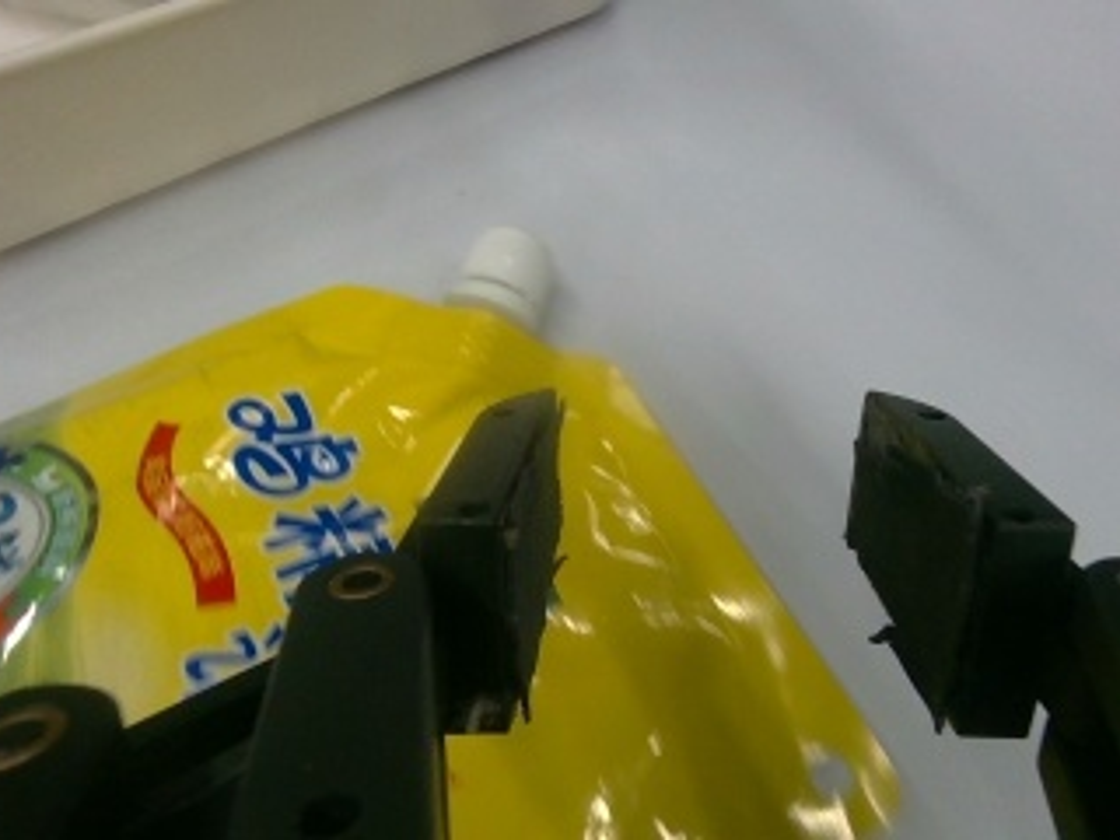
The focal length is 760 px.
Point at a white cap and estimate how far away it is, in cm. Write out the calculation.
Pixel: (505, 285)
Edges: (468, 260), (550, 289)
Size in the image = √((550 − 468)² + (289 − 260)²) = 87 px
Physical size ≈ 2.0 cm
Distance from the camera = focal length × physical size / size in the image = 760 × 2.0 / 87 = 17.5 cm
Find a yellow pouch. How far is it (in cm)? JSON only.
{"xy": [117, 530], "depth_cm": 13.1}
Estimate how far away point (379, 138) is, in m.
0.200
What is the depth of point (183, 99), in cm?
15.9
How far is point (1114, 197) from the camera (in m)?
0.233
